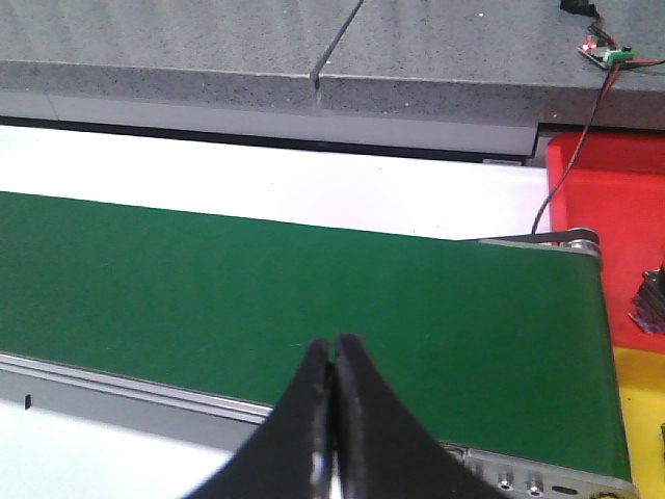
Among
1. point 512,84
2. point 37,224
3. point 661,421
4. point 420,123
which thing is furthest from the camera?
point 420,123

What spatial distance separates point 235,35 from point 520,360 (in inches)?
19.22

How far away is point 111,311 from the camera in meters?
0.346

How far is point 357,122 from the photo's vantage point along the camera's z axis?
1.827 ft

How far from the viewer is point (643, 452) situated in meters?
0.316

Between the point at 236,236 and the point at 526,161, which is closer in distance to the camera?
the point at 236,236

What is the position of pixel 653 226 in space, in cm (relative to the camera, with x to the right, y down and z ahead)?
(28.5, -1.0, 45.5)

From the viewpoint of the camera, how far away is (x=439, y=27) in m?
0.575

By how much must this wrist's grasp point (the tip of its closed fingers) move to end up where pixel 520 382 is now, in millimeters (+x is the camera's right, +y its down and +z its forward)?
(101, 47, 165)

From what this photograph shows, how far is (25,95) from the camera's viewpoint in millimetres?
654

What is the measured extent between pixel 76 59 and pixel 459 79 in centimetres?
43.1

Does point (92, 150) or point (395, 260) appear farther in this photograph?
point (92, 150)

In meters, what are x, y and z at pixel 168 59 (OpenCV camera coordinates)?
(-0.178, -0.196, 0.570)

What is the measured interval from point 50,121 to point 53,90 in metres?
0.067

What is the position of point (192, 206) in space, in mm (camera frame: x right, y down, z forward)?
(-143, -33, 535)

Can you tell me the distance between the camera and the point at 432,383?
0.937 ft

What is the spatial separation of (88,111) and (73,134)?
0.039m

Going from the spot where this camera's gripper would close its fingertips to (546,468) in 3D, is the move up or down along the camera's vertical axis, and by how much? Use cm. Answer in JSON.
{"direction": "down", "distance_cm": 7.8}

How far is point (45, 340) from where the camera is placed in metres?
0.333

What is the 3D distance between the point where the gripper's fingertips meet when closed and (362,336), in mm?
198

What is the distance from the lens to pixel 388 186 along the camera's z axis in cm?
52.9

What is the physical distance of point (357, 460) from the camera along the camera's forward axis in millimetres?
70

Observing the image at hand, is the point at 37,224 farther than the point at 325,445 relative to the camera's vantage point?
Yes

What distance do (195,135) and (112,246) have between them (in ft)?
0.886

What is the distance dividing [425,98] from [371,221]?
13.2 cm

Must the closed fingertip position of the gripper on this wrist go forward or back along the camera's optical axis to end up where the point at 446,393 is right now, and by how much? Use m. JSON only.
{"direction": "forward", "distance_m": 0.164}

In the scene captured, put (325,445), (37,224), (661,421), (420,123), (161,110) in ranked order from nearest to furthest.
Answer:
(325,445) → (661,421) → (37,224) → (420,123) → (161,110)
